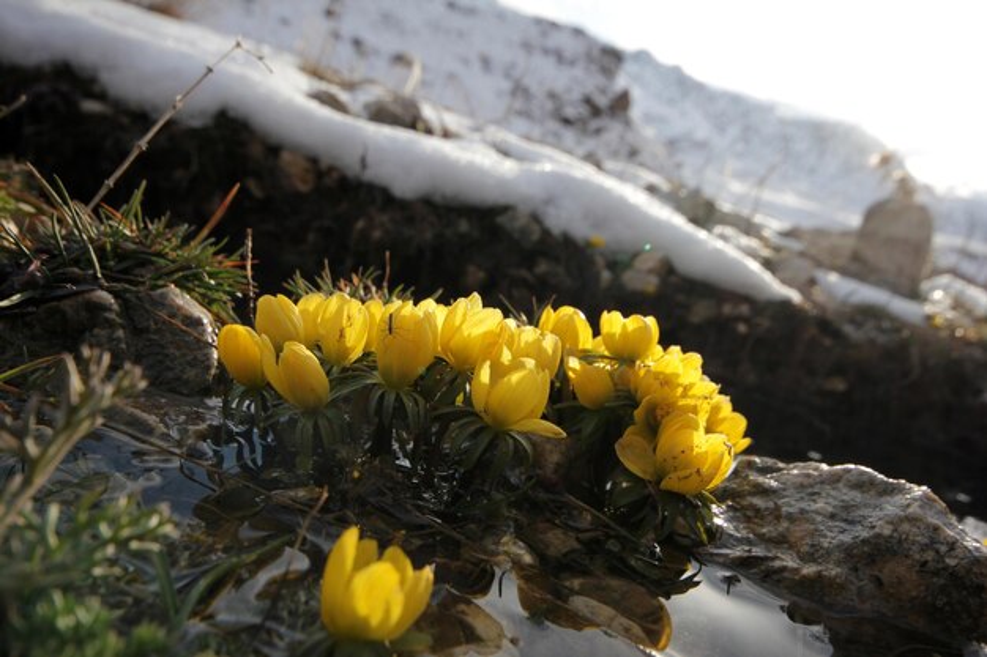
Give me a length estimate for the yellow flower at [677, 454]. I need it in m. Number only.

0.062

Actual length of the yellow petal at [338, 579], please. I need it in m. Number only.

0.036

From this photo, how wide is the wet rock at [172, 339], in m? Number only.

0.072

How far does the yellow petal at [338, 579] sit from the yellow flower at [677, 454], in m? Number only.

0.210

What depth would a depth sensor at the camera report for the yellow flower cluster at [503, 372], in m? Number only.

0.415

